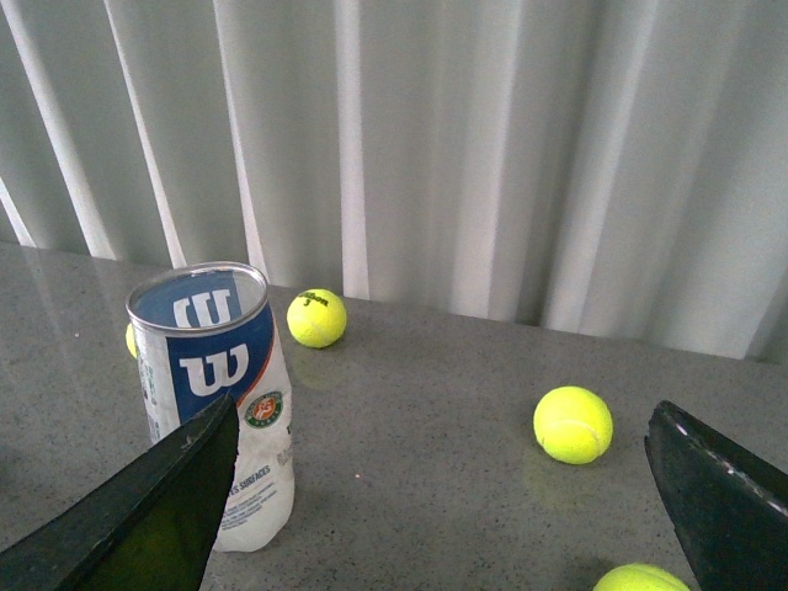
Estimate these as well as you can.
(1) Is the can positioned less than 40 centimeters from the arm's fingertips? Return a boolean.
Solution: true
